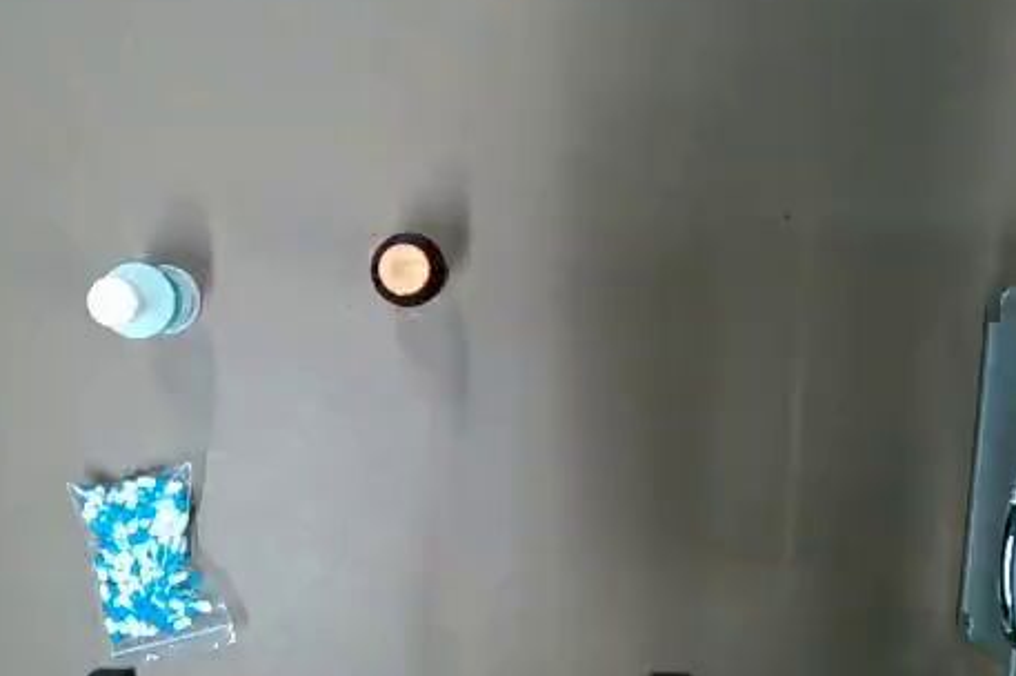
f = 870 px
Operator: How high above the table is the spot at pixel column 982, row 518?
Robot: 0.017 m
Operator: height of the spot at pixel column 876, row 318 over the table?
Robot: 0.000 m
